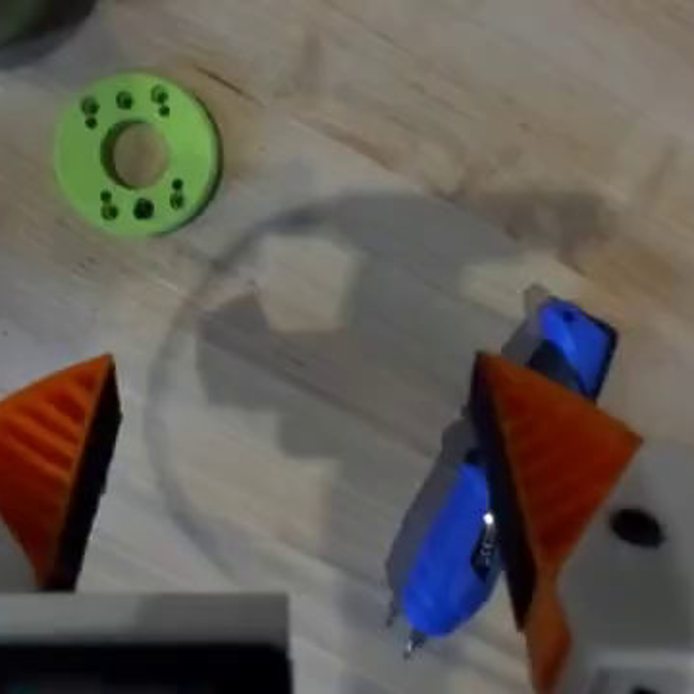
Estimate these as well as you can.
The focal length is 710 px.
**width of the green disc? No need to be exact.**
~9 cm

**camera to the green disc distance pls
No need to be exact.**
~39 cm

